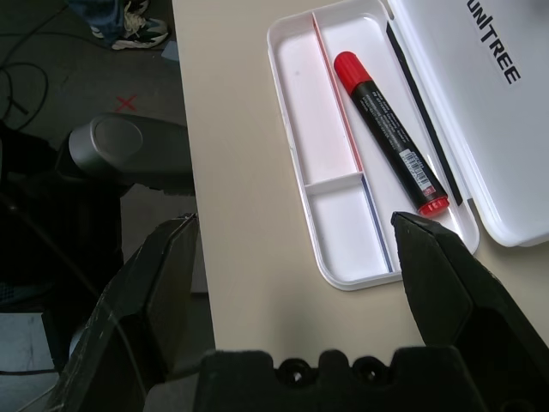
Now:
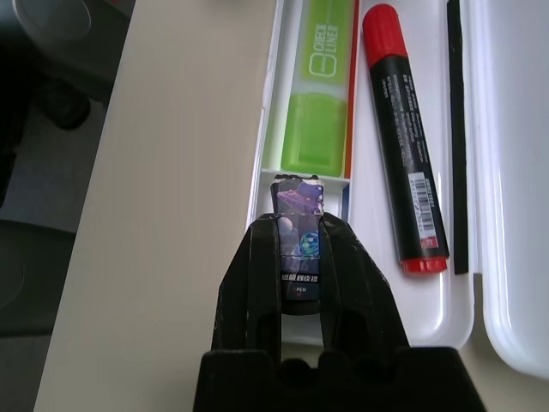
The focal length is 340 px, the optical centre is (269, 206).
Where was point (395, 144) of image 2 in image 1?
[384, 137]
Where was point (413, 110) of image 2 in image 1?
[387, 111]
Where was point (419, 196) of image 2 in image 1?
[412, 164]
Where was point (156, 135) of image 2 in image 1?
[230, 189]
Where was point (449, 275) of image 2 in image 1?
[454, 208]
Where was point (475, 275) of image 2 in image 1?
[468, 200]
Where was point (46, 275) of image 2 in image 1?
[172, 328]
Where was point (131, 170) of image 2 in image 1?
[224, 216]
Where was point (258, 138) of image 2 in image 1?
[295, 167]
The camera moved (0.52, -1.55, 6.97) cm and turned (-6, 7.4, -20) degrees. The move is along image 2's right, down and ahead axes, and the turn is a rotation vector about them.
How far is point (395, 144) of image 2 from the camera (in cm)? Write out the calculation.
Same point in image 1: (384, 137)
Lens distortion: small
Without the rotation = (384, 137) rotated by (6, -7.4, 20) degrees = (362, 139)
Shift in x = 362 − 395 = -33 px
Pixels from centre = 362 − 269 = 93 px
Depth = (focal length × move right − pixels from centre × move ahead) ÷ shift = (340 × 0.52 − 93 × 6.97) ÷ (-33) = (176.8 − 648.21) ÷ (-33) = -471.41 ÷ (-33) = 14.3 cm
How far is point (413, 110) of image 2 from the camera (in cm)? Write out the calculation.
Same point in image 1: (387, 111)
Lens distortion: small
Without the rotation = (387, 111) rotated by (6, -7.4, 20) degrees = (374, 116)
Shift in x = 374 − 413 = -39 px
Pixels from centre = 374 − 269 = 105 px
Depth = (focal length × move right − pixels from centre × move ahead) ÷ shift = (340 × 0.52 − 105 × 6.97) ÷ (-39) = (176.8 − 731.85) ÷ (-39) = -555.05 ÷ (-39) = 14.2 cm
